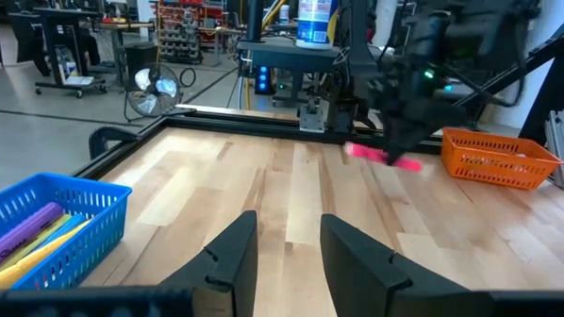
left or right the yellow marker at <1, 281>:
left
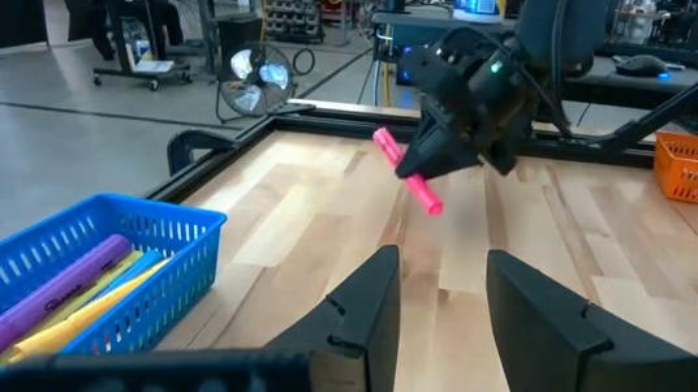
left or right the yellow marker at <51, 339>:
left
